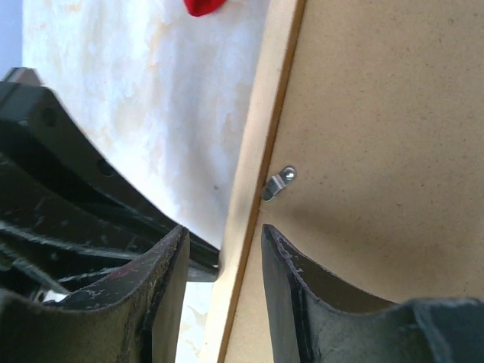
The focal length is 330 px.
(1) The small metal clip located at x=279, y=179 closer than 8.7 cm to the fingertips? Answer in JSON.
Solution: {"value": true}
